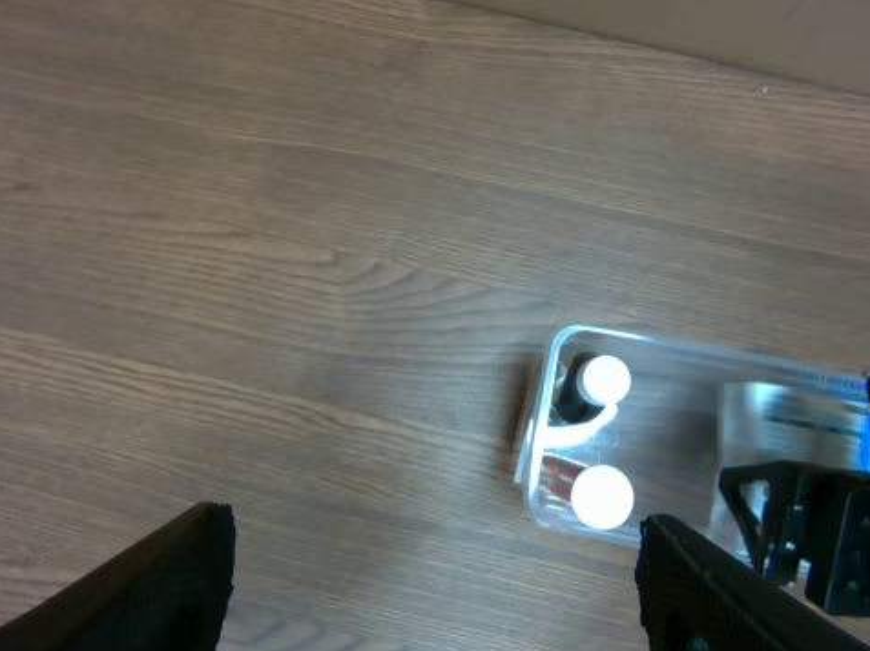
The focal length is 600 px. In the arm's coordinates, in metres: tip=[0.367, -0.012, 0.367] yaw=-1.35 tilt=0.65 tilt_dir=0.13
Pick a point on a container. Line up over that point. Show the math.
Container: at (648, 434)
Going straight down, the gripper lands at: (400, 460)
Gap right in the image ≈ 0.199 m
Gap up in the image ≈ 0.021 m
Image right, in the arm's axes = (cos(yaw), sin(yaw)) = (cos(-1.35), sin(-1.35)) = (0.219, -0.976)
Image up, in the arm's axes = (-sin(yaw), cos(yaw)) = (0.976, 0.219)
Move = gap right · image right + gap up · image up = 0.199 · (0.219, -0.976) + 0.021 · (0.976, 0.219) = (0.064, -0.190) m
Target = tip + move = (0.367, -0.012) + (0.064, -0.190) = (0.431, -0.202) m
Length of the move = √(0.064² + (-0.190)²) = 0.200 m
Lined up before moving (within 0.02 m)? 0.200 ≥ 0.02, so no
